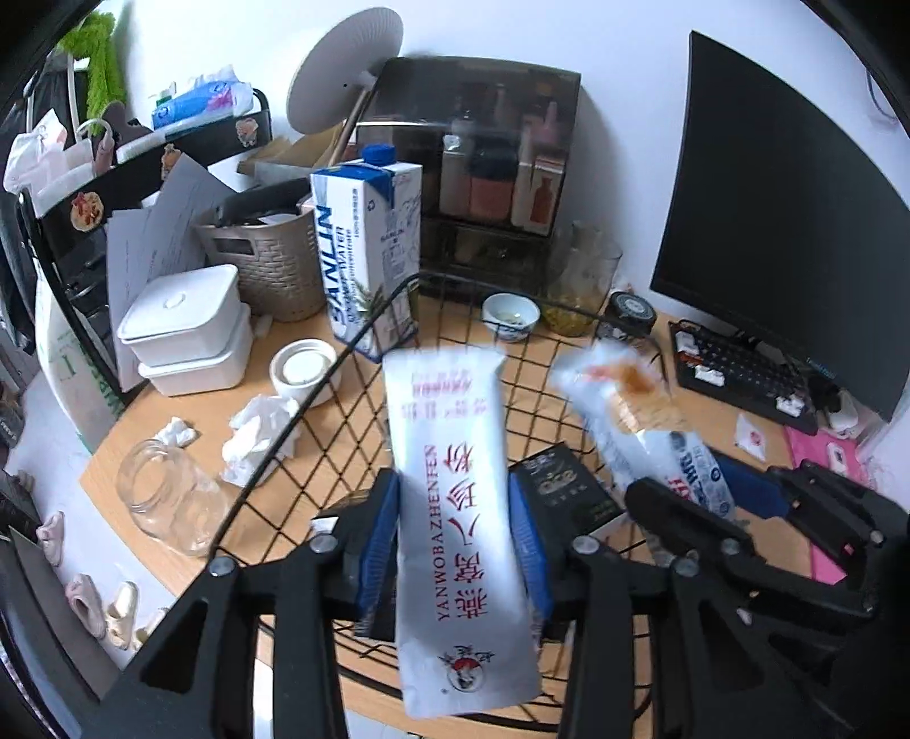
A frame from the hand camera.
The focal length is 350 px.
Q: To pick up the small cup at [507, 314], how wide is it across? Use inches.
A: 2.6
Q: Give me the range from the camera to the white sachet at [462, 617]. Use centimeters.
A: 9.9
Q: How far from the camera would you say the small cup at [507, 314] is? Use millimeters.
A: 394
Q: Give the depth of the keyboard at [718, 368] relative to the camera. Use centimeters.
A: 37.0
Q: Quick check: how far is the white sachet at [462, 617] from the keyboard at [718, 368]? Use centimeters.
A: 46.1
